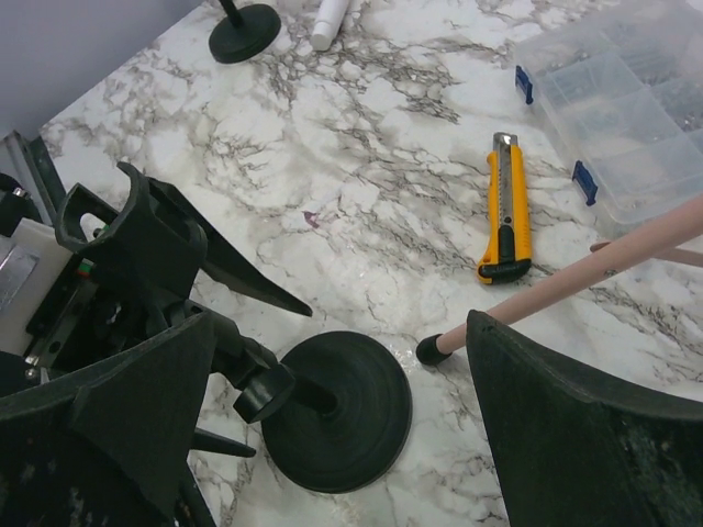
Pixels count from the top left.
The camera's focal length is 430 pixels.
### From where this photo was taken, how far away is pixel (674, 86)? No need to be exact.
322 mm

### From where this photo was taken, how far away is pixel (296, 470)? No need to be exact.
301 mm

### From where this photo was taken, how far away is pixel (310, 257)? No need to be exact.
396 mm

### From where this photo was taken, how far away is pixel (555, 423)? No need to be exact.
83 mm

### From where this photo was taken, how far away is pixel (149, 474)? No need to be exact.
103 mm

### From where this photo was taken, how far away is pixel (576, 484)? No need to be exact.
75 mm

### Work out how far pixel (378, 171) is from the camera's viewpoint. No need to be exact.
419 mm

